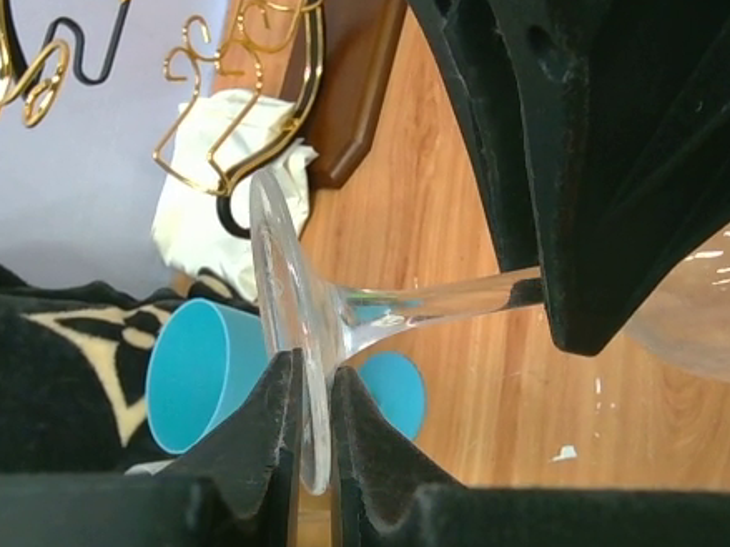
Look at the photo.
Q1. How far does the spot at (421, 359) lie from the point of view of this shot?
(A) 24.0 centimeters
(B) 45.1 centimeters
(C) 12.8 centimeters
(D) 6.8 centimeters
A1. (B) 45.1 centimeters

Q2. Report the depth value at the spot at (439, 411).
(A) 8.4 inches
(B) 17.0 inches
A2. (B) 17.0 inches

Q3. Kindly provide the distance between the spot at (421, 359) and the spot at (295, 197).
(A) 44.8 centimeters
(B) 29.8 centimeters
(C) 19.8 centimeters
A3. (C) 19.8 centimeters

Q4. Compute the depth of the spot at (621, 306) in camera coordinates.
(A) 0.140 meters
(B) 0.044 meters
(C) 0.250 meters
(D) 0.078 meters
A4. (A) 0.140 meters

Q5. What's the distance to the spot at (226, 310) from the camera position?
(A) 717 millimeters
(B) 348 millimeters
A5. (B) 348 millimeters

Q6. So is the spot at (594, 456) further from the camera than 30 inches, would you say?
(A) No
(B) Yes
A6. (A) No

